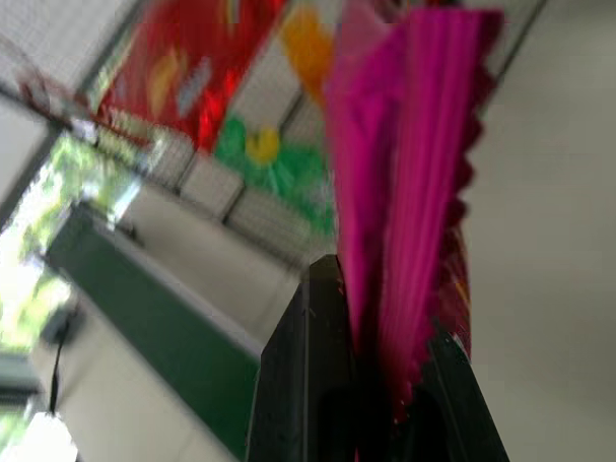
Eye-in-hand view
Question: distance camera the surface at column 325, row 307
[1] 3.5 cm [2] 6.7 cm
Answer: [2]

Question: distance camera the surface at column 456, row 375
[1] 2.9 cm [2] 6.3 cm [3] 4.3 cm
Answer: [2]

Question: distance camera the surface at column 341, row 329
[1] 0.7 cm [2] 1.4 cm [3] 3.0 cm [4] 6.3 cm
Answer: [4]

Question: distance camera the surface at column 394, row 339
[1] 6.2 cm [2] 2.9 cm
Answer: [1]

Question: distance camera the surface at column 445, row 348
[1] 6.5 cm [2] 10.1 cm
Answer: [1]

